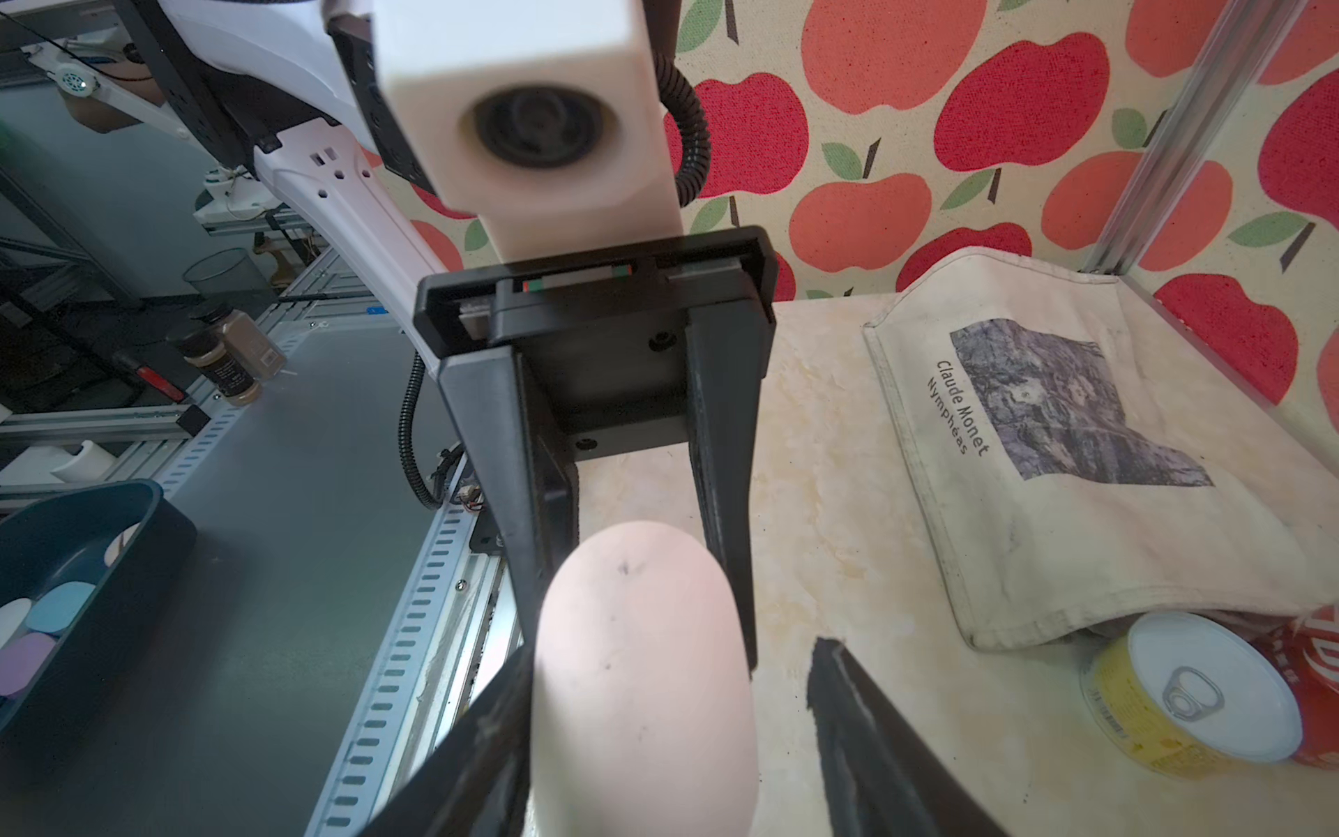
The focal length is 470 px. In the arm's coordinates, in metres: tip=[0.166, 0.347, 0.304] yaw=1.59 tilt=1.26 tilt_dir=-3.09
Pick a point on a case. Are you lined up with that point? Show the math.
Case: at (641, 674)
Spot straight below the gripper: (676, 670)
Gap right in the picture ~ -0.005 m
Gap up in the picture ~ -0.005 m
Picture right, in the arm's axes = (cos(yaw), sin(yaw)) = (cos(1.59), sin(1.59)) = (-0.019, 1.000)
Picture up, in the arm's axes = (-sin(yaw), cos(yaw)) = (-1.000, -0.019)
Move = gap right * picture right + gap up * picture up = -0.005 * (-0.019, 1.000) + (-0.005) * (-1.000, -0.019) = (0.005, -0.005) m
New position = tip + move = (0.166, 0.347) + (0.005, -0.005) = (0.171, 0.342) m
Length of the move = sqrt(0.005**2 + (-0.005)**2) = 0.007 m
Lined up (within 0.02 m)? 0.007 < 0.02, so yes
